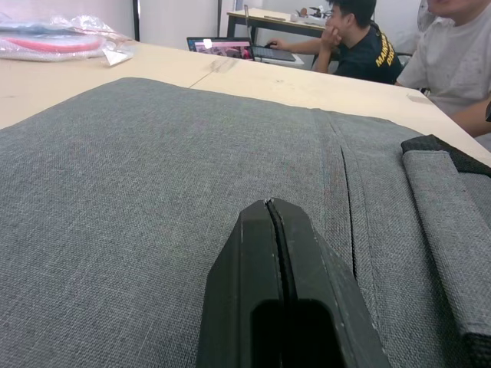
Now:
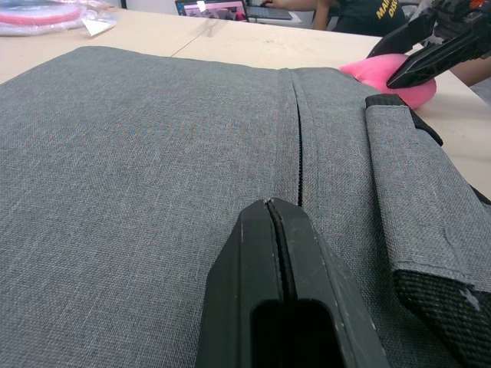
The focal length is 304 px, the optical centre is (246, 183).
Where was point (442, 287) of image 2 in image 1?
on the gripper
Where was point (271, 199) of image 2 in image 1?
on the gripper
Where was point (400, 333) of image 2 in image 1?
on the gripper
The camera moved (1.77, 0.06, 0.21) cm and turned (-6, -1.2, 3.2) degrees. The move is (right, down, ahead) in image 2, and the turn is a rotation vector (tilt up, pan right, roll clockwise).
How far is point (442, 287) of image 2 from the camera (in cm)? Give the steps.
In image 1: it moves with the camera, so can't triangulate
Estimated depth ≈ 7.3 cm
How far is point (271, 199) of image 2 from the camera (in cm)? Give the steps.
In image 1: it moves with the camera, so can't triangulate
Estimated depth ≈ 8.4 cm
